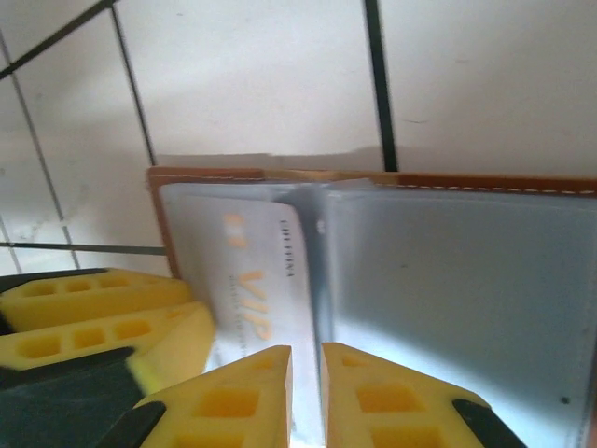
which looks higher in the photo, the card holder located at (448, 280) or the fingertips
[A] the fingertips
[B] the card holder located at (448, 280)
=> B
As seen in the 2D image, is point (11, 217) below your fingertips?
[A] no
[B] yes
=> A
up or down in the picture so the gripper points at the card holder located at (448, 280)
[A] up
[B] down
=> A
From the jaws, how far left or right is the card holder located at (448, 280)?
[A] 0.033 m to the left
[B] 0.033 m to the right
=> B
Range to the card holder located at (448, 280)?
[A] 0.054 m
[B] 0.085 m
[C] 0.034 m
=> B
